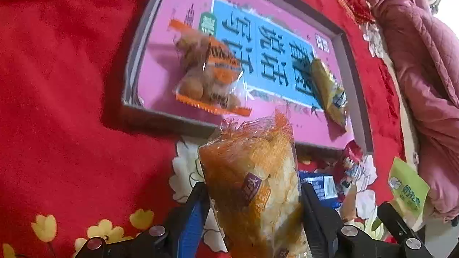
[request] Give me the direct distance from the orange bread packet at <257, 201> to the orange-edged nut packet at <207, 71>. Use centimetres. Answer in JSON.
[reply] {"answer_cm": 9.7}
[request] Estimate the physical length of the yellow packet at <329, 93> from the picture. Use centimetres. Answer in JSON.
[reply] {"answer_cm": 9.8}
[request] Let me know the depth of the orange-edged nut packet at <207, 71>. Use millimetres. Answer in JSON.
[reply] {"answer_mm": 149}
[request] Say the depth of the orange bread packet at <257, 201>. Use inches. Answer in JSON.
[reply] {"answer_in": 3.7}
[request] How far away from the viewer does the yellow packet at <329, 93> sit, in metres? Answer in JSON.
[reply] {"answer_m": 0.274}
